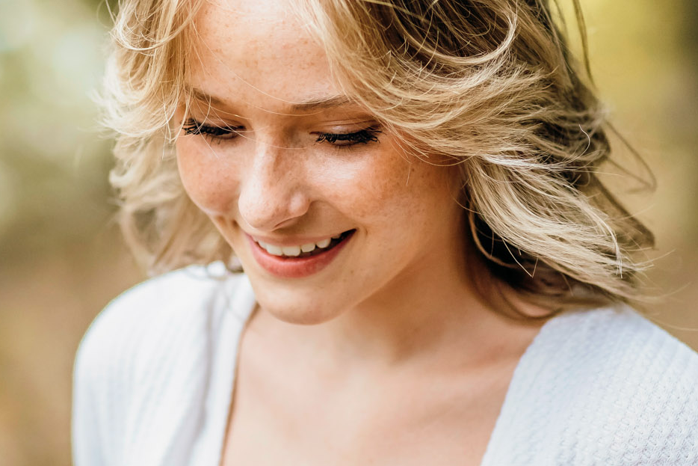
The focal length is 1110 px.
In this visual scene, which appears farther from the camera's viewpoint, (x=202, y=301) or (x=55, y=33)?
(x=55, y=33)

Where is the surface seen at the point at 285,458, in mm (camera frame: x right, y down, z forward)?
(-78, 274, 1369)

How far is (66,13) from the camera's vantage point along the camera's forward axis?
4.45 metres

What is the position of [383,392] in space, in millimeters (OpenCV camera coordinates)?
(40, 190, 1344)

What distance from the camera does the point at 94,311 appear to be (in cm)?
488

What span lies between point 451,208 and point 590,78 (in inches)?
11.2

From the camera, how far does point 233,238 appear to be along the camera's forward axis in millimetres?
1217

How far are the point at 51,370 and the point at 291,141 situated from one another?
4114mm

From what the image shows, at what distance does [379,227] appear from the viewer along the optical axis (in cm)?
115

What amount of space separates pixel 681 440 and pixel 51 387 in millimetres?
3903

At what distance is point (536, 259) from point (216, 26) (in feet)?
1.54

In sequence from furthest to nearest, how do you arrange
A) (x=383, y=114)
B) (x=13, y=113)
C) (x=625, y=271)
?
(x=13, y=113) → (x=625, y=271) → (x=383, y=114)

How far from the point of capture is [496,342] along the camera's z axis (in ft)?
4.33

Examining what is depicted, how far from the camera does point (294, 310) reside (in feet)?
3.85

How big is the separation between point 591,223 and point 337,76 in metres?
0.37

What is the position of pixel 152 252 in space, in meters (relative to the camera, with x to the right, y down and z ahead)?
(-0.28, 0.03, 1.57)

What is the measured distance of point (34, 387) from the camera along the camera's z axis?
4.65 m

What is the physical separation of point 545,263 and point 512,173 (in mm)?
156

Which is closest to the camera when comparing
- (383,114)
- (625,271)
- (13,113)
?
(383,114)

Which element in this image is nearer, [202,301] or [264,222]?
[264,222]

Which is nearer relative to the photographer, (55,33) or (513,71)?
(513,71)

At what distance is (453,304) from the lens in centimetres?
134

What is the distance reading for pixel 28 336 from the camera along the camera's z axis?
5.41 meters
